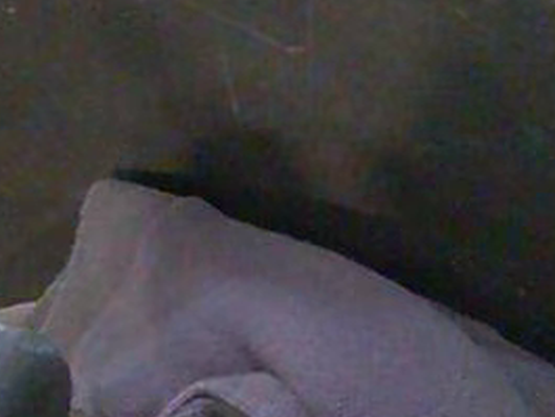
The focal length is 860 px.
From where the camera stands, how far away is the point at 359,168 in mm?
152

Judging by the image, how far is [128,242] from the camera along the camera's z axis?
156 mm

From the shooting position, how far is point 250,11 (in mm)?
131

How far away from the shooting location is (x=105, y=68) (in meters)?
0.16

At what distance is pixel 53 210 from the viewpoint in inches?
7.79

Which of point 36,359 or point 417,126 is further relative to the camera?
point 417,126

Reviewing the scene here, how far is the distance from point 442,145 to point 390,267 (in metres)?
0.04

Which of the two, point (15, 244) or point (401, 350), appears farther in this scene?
point (15, 244)

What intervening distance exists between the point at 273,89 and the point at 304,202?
0.03m

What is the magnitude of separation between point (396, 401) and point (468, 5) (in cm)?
5.1

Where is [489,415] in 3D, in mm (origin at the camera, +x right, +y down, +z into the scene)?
(27, 26, 107)

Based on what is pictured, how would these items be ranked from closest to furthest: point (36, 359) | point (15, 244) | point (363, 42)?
point (36, 359)
point (363, 42)
point (15, 244)

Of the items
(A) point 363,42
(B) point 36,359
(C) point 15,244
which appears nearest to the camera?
(B) point 36,359

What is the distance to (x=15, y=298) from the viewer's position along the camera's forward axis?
0.713 feet

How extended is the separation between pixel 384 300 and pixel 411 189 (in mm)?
27

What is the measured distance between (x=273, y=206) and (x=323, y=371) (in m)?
0.06

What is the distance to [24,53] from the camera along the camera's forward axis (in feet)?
0.52

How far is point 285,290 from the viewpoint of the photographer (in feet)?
0.44

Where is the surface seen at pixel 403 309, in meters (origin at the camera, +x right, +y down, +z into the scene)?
(0.019, 0.015, 0.125)

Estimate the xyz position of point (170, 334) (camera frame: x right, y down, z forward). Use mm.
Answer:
(-18, 21, 141)

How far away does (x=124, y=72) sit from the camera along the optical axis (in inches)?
6.26

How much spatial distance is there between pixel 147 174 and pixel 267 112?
0.04m
